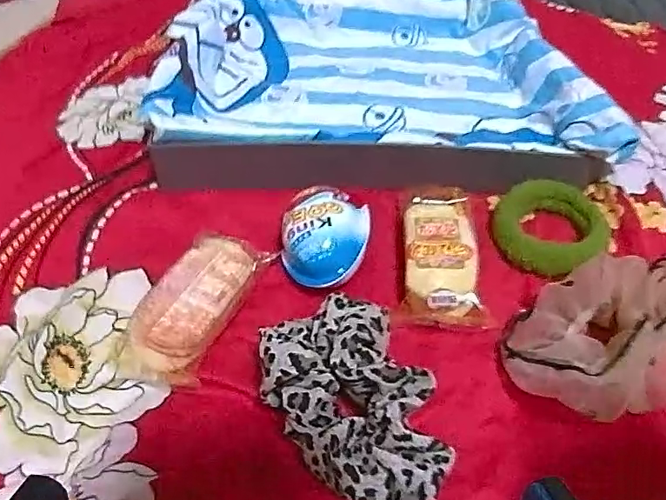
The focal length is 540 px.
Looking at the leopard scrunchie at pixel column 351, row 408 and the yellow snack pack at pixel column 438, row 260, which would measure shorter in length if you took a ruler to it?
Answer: The yellow snack pack
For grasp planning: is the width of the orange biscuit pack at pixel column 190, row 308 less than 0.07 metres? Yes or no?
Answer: Yes
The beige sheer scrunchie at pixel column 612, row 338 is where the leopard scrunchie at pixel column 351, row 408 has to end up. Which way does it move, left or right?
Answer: Right
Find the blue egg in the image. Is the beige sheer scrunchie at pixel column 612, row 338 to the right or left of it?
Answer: Right
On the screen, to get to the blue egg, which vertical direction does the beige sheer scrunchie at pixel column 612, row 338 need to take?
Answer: Up
